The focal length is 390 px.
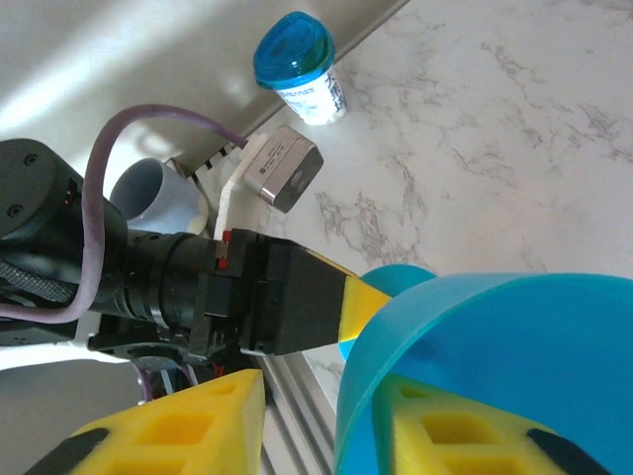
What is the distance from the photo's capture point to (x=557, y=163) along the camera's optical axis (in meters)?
0.368

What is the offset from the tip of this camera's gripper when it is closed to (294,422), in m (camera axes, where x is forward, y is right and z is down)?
(0.287, -0.022, 0.142)

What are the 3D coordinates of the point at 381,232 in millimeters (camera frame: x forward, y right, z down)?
(417, 69, -9)

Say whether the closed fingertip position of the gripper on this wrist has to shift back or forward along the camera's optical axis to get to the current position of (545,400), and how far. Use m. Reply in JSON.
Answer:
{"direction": "forward", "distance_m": 0.021}

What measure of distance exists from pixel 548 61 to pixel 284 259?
1.280ft

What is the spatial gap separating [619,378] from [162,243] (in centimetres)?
21.6

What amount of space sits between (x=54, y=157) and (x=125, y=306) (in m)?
0.093

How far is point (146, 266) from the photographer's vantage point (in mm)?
223

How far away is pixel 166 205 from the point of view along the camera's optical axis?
1.502 feet

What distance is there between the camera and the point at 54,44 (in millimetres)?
434

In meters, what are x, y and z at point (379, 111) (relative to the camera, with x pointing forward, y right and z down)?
(0.482, 0.078, -0.160)

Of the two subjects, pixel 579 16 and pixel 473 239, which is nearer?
pixel 473 239

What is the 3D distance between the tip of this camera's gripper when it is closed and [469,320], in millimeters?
55

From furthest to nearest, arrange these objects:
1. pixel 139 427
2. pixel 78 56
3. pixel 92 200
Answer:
pixel 78 56, pixel 92 200, pixel 139 427

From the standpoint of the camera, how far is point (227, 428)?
0.065 meters

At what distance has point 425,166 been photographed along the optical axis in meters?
0.425

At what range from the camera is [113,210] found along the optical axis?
0.682 ft

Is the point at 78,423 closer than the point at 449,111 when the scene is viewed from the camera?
No

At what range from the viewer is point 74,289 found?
0.199 m

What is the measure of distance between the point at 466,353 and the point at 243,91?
1.843 feet

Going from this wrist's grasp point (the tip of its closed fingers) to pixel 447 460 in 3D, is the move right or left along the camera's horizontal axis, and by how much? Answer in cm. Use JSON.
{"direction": "right", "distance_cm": 1.9}

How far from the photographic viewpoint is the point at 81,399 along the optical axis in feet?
1.655

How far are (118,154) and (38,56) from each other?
0.156 m

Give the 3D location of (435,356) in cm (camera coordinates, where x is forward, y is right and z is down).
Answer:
(12.8, 3.9, 3.8)

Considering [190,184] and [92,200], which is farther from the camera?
[190,184]

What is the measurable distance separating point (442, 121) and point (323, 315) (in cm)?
32.5

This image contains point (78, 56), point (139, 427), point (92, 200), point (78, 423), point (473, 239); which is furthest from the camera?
point (78, 423)
